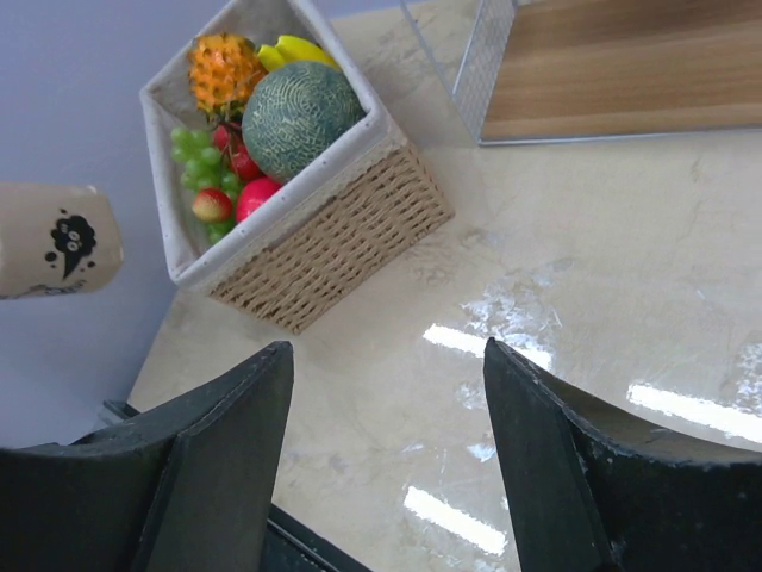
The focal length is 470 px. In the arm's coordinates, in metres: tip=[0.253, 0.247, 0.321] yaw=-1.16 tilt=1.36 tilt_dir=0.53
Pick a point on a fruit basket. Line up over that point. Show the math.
Fruit basket: at (366, 199)
Spot straight below the gripper: (572, 454)
Error right in the image ≈ -0.132 m
Error up in the image ≈ 0.231 m
Image right, in the arm's axes = (cos(yaw), sin(yaw)) = (cos(-1.16), sin(-1.16)) = (0.399, -0.917)
Image up, in the arm's axes = (-sin(yaw), cos(yaw)) = (0.917, 0.399)
Move = error right × image right + error up × image up = -0.132 × (0.399, -0.917) + 0.231 × (0.917, 0.399) = (0.159, 0.213) m
New position = tip + move = (0.253, 0.247) + (0.159, 0.213) = (0.412, 0.460) m
Length of the move = √(0.159² + 0.213²) = 0.266 m
Already lined up (within 0.02 m)? 0.266 ≥ 0.02, so no
